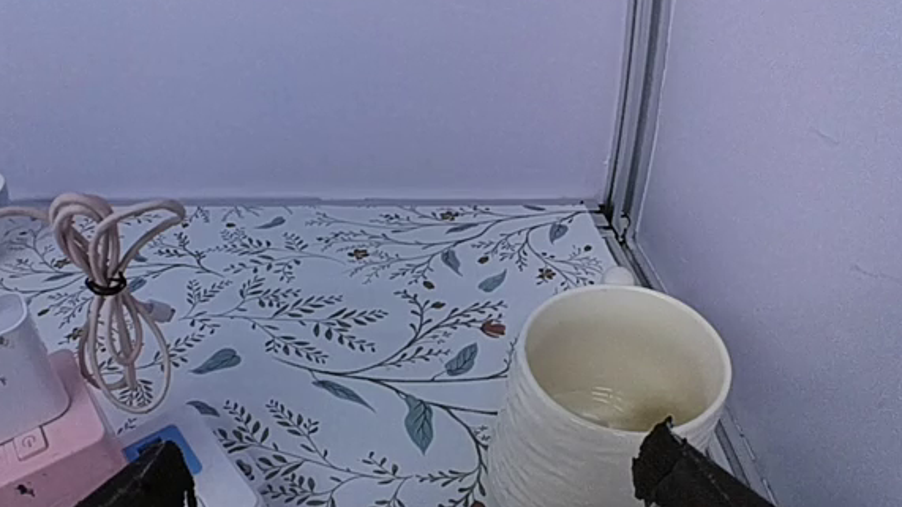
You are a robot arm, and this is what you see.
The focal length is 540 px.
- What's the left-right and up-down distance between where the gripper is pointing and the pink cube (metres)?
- 0.129 m to the left and 0.056 m down
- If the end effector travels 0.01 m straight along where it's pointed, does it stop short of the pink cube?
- yes
